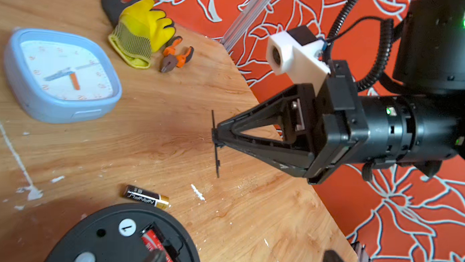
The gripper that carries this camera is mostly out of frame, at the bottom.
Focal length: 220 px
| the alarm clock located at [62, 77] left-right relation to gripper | Left |
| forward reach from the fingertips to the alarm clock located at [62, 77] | 17.1 cm |
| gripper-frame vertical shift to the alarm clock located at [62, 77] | Up by 3.2 cm |
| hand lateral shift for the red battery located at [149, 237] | Left by 8.6 cm |
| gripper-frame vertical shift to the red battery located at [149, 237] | Down by 7.2 cm |
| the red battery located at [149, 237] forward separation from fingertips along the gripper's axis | 7.1 cm |
